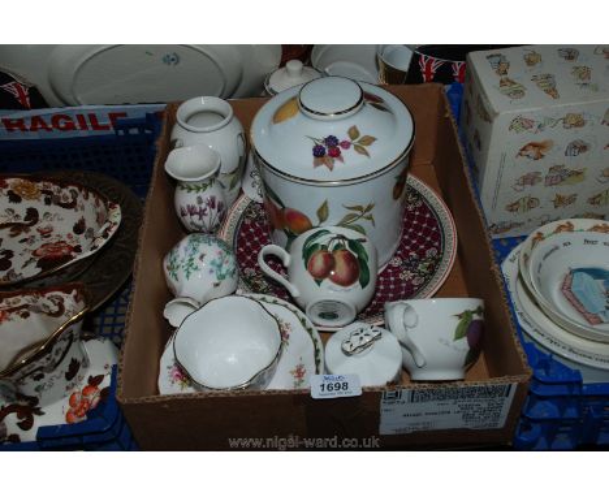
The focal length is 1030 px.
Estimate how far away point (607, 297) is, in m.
1.07
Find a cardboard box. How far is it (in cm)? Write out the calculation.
Location: (297, 405)
Endpoints: (121, 377), (504, 303)
Size in the image = √((504 - 121)² + (377 - 303)²) = 390 px
Actual size ≈ 35.7 cm
Distance from the camera = focal length × actual size / size in the image = 1030 × 35.7 / 390 = 94.3 cm
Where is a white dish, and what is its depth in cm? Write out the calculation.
Location: (290, 359)
Endpoints: (159, 377), (320, 340)
Size in the image = √((320 - 159)² + (377 - 340)²) = 165 px
Actual size ≈ 16.2 cm
Distance from the camera = focal length × actual size / size in the image = 1030 × 16.2 / 165 = 101.1 cm
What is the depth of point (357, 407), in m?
0.91
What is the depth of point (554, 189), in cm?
110.0
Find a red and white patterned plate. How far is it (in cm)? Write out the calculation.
Location: (393, 279)
Endpoints: (219, 234), (456, 250)
Size in the image = √((456 - 219)² + (250 - 234)²) = 238 px
Actual size ≈ 25.7 cm
Distance from the camera = focal length × actual size / size in the image = 1030 × 25.7 / 238 = 111.2 cm
